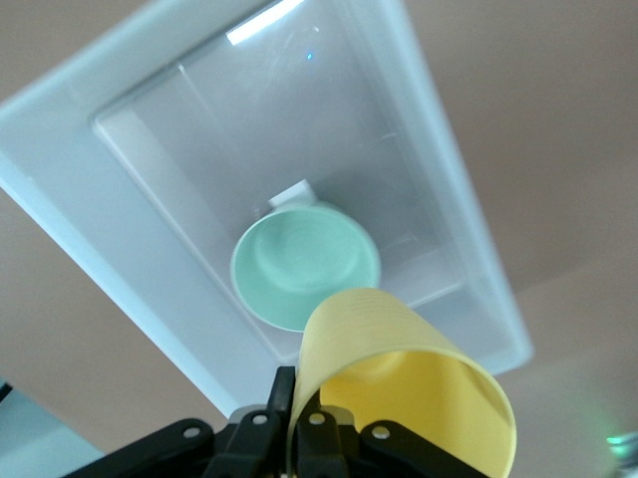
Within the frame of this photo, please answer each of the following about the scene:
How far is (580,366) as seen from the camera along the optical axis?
417 millimetres

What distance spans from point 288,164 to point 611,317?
0.36 metres

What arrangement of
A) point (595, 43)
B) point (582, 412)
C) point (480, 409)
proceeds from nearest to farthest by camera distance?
point (480, 409) < point (595, 43) < point (582, 412)

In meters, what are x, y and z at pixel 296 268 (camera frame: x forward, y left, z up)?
(0.358, 0.024, -0.023)

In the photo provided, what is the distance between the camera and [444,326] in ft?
1.20

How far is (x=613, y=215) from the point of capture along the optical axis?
0.34 m

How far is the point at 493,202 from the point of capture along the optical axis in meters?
0.33

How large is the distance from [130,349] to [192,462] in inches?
13.54

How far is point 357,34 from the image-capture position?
27.3 cm

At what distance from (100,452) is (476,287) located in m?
0.49

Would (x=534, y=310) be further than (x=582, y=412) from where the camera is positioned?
No

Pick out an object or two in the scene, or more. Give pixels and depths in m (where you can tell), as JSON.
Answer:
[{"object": "bowl", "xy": [304, 263], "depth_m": 0.357}, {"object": "cup", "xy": [399, 382], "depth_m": 0.215}, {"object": "clear bin", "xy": [101, 213]}]

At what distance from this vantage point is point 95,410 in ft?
1.46

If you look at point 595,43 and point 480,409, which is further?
point 595,43

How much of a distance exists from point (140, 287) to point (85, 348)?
0.14 m

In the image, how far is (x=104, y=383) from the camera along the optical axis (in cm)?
42.5

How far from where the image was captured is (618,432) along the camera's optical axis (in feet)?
1.48

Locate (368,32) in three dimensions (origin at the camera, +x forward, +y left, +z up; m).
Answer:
(0.272, -0.033, 0.150)
